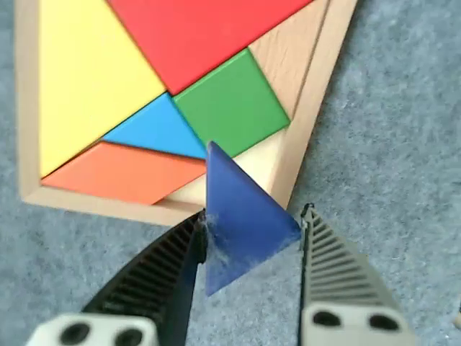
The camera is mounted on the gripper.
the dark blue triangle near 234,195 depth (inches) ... 4.5
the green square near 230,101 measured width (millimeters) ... 36
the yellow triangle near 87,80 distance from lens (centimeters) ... 12.7
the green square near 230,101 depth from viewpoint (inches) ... 5.2
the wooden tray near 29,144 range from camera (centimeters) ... 13.8
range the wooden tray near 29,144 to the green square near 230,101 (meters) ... 0.087
